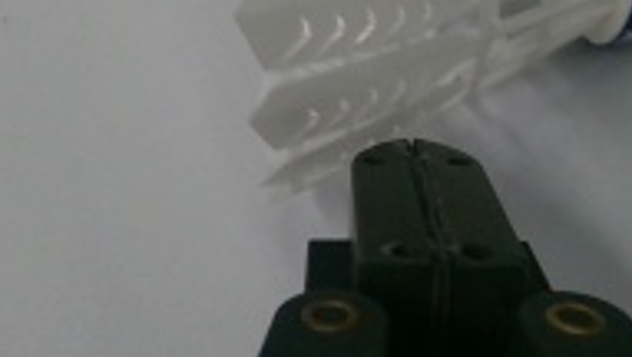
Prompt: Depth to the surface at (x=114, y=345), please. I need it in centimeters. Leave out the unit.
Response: 13

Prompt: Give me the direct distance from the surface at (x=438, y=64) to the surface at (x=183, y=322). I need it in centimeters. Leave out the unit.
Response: 6

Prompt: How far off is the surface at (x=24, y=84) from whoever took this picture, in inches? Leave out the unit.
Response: 6

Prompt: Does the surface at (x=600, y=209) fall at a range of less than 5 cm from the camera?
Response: nope

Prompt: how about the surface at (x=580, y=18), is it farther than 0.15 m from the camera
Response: nope

